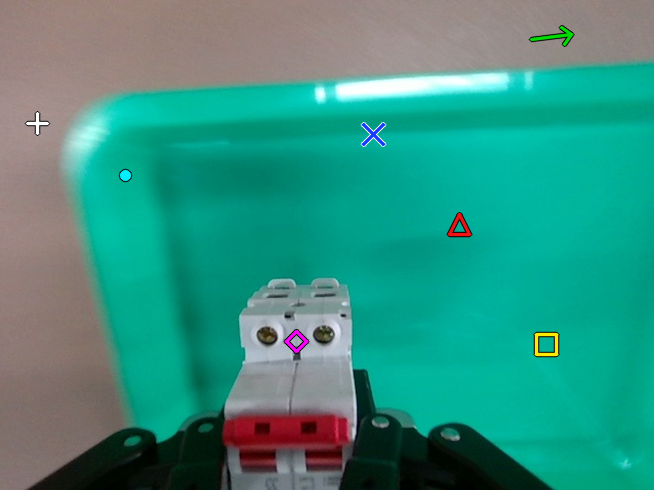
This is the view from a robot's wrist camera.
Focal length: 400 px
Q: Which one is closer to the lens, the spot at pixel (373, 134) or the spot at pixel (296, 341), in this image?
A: The spot at pixel (296, 341)
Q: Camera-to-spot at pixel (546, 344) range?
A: 9.1 in
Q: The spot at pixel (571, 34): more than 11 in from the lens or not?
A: No
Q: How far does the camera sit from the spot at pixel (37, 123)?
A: 7.9 in
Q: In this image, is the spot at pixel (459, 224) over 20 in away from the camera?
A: No
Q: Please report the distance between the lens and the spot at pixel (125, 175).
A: 7.6 in
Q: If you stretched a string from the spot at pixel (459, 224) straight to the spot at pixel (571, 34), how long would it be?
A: 3.9 in
